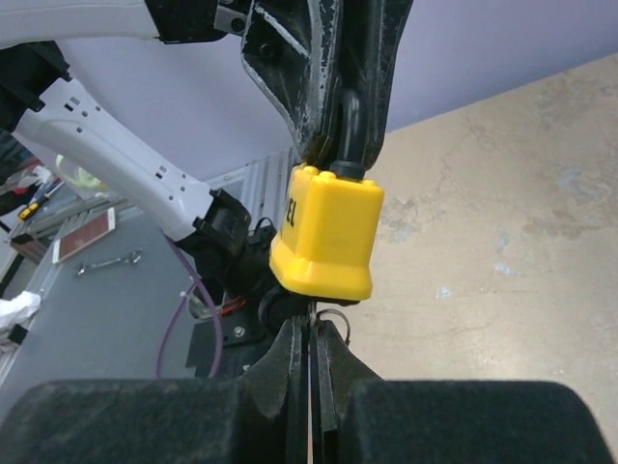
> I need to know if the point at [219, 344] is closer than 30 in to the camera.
yes
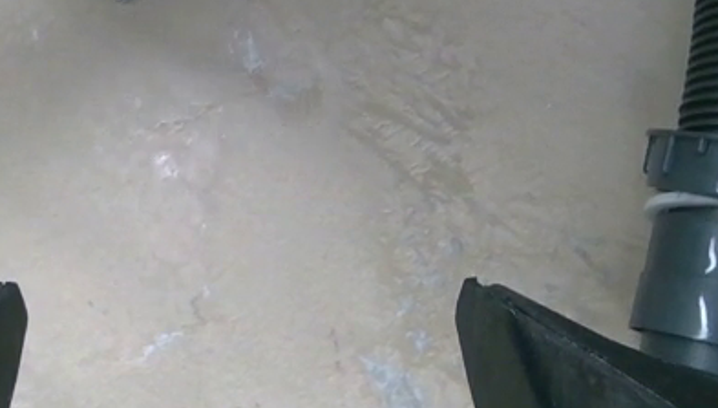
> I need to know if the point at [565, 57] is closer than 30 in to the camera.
yes
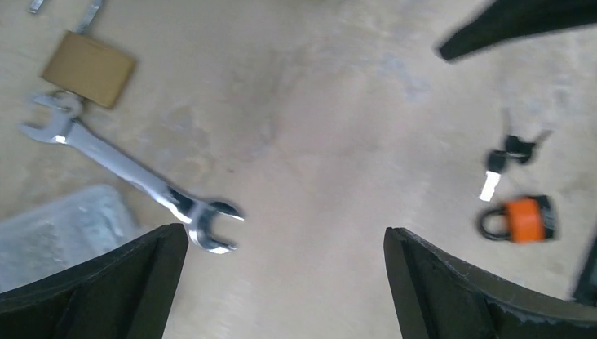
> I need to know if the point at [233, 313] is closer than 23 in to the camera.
yes
